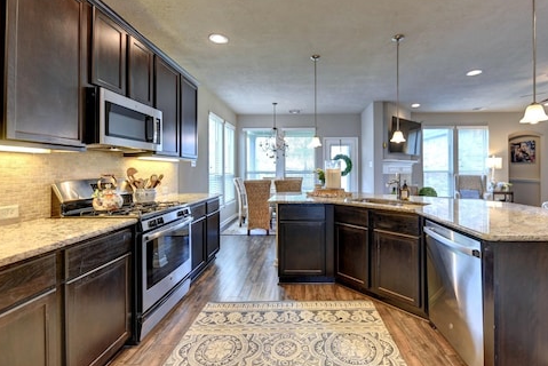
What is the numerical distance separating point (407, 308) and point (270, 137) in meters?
5.72

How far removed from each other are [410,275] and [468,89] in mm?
4224

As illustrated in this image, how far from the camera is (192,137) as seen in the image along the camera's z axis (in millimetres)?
3659

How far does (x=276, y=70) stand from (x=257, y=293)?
2907 millimetres

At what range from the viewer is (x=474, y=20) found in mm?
2494

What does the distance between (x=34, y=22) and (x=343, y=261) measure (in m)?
2.91

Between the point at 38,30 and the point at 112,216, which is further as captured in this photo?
the point at 112,216

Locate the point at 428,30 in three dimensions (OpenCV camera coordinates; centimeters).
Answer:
(156, -153, 271)

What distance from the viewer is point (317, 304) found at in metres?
2.56

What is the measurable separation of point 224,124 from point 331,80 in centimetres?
269

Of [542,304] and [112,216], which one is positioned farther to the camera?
[112,216]

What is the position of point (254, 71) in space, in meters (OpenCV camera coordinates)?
(-0.26, -1.60, 4.03)

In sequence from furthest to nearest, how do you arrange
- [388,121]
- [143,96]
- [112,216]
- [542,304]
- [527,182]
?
[527,182], [388,121], [143,96], [112,216], [542,304]

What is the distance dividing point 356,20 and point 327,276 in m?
2.53

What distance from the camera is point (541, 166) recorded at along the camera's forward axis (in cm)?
665

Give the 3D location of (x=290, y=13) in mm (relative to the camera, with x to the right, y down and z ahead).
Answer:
(153, -1500, 2451)

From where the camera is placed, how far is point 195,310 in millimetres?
2563

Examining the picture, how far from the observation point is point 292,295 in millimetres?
2768

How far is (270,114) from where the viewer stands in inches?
280

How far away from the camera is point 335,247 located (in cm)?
295

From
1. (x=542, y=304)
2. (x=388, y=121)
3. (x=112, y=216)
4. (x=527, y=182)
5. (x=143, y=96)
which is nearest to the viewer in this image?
(x=542, y=304)

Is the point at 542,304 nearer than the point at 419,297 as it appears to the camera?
Yes

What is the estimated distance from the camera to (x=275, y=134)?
7273mm
